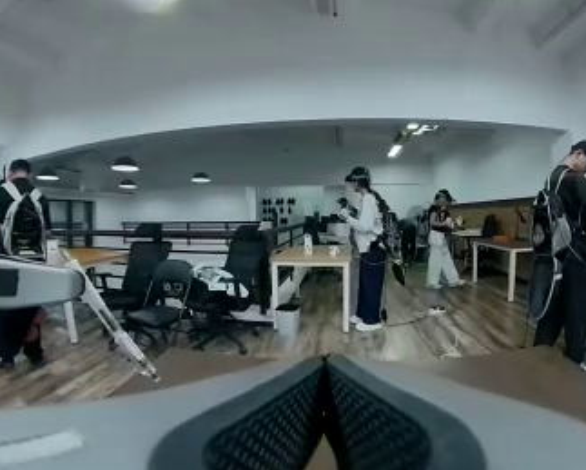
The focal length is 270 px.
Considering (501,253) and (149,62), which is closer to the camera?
(149,62)

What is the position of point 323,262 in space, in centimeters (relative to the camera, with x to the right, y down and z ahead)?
(30.0, 27.0, 268.2)

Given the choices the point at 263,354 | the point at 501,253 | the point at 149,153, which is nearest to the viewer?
the point at 263,354

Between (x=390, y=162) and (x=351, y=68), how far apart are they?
296.5cm

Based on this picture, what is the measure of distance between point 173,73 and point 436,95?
3.005m

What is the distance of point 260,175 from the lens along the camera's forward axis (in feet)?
15.784

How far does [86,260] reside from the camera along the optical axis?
2.622 m

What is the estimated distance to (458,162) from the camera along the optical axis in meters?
4.961

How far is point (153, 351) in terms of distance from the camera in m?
2.316

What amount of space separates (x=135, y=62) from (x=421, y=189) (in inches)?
209.46

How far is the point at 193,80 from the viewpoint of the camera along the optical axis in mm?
2857

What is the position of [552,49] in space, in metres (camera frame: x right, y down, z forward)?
(3.103, -2.270, 2.060)

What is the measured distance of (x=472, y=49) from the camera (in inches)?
90.77

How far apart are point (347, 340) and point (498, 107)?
9.645 ft

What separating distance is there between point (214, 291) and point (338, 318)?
1.442 metres

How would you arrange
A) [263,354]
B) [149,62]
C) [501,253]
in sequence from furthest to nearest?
1. [501,253]
2. [149,62]
3. [263,354]

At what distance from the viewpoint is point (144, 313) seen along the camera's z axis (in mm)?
2162

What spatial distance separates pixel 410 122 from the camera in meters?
2.618

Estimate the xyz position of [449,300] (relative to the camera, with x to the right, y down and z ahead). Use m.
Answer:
(2.100, 0.914, 3.331)

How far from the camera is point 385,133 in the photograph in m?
5.052

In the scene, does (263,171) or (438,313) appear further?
(263,171)

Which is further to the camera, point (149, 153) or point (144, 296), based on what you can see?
point (149, 153)

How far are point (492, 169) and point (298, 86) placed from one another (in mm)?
3830
